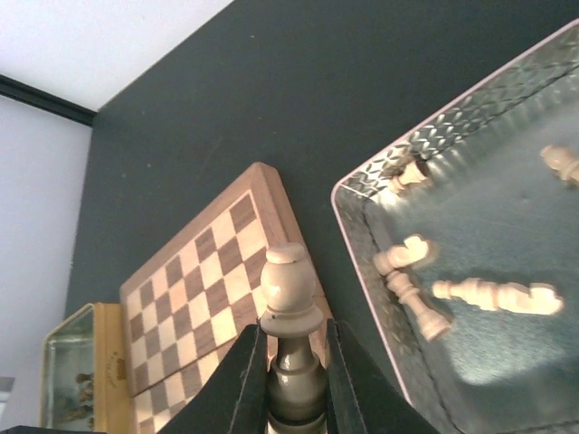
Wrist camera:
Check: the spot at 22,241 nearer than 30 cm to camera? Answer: nope
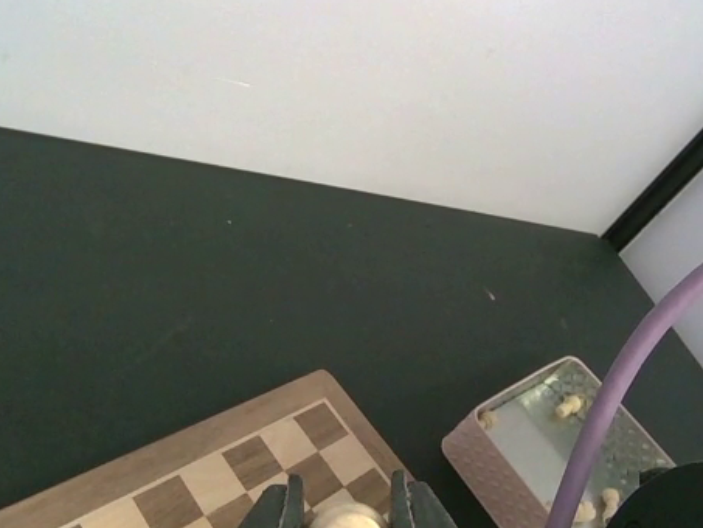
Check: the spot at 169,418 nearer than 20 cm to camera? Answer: nope
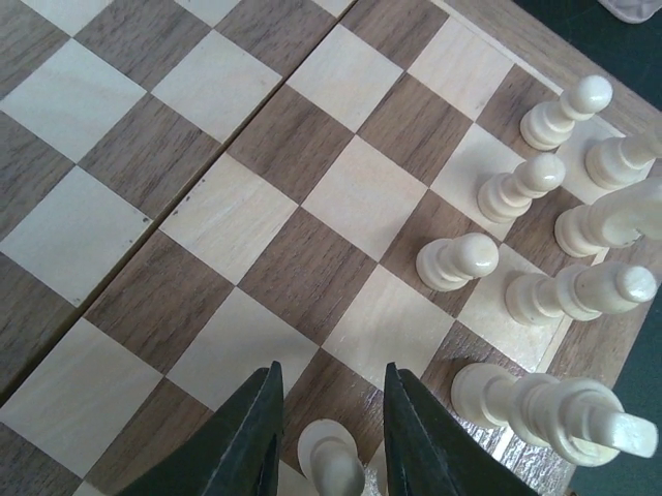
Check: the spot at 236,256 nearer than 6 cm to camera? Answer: nope
